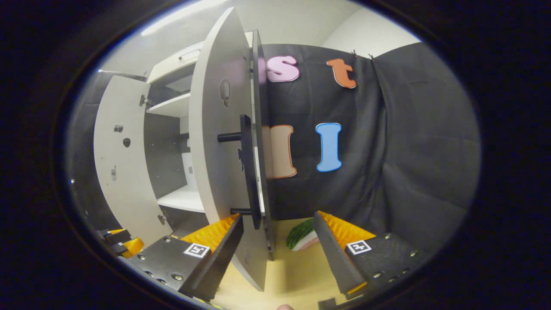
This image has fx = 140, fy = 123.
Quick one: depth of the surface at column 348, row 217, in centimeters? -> Somewhere near 76.7 centimeters.
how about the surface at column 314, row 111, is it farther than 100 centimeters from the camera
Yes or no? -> No.
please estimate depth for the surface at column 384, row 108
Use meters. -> Approximately 0.623 meters.
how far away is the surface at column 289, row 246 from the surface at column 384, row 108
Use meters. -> They're about 1.052 meters apart.
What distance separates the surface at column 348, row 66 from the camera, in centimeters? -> It's 58.6 centimeters away.
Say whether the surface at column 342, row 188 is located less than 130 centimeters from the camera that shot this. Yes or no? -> Yes.
